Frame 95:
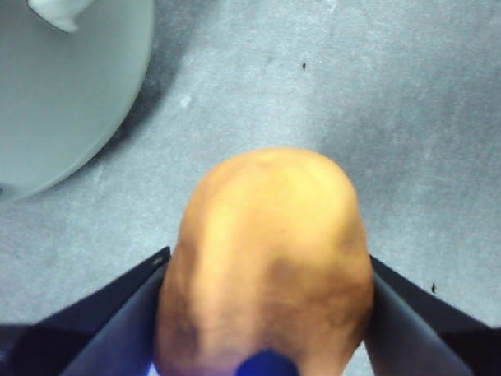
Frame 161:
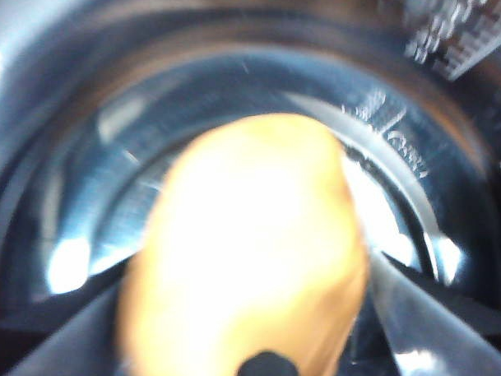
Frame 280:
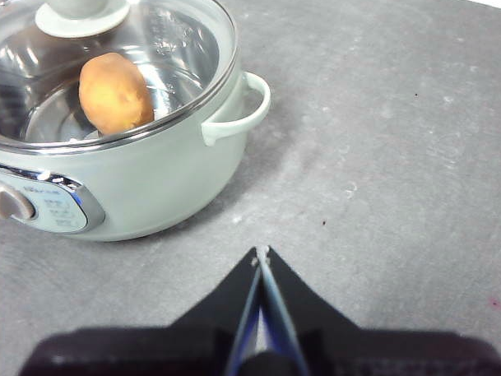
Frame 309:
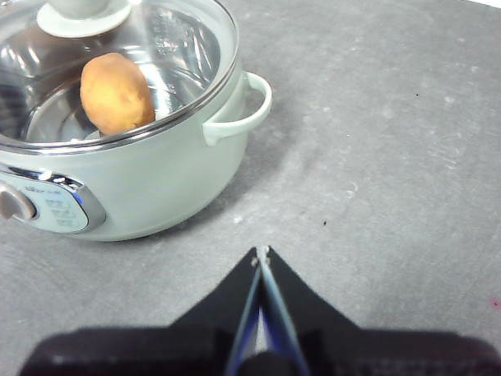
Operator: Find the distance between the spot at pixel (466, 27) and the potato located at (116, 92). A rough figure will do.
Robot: 535 millimeters
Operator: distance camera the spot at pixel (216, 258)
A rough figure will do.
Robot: 344 millimeters
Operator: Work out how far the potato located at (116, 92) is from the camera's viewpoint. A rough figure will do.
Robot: 330 millimeters
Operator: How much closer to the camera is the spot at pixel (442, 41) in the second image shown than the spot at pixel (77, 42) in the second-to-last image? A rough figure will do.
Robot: 274 millimeters
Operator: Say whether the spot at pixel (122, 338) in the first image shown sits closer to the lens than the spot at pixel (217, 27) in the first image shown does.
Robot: yep
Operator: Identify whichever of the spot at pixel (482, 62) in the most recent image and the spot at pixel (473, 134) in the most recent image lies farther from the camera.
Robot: the spot at pixel (482, 62) in the most recent image
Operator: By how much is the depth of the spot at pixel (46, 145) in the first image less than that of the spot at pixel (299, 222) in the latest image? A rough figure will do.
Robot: 159 millimeters
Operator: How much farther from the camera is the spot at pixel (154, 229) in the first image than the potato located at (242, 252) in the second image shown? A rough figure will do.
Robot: 181 millimeters
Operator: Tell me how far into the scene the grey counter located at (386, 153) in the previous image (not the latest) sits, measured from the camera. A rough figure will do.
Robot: 415 millimeters
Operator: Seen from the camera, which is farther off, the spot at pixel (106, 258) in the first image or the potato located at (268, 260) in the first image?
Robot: the spot at pixel (106, 258) in the first image
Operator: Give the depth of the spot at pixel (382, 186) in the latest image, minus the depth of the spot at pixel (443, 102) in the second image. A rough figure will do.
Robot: 265 millimeters
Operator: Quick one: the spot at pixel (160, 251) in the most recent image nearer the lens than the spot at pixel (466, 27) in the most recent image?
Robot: yep
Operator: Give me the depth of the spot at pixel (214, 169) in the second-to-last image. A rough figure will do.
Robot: 323 millimeters
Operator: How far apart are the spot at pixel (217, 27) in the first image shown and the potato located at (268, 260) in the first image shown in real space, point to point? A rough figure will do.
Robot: 229 millimeters
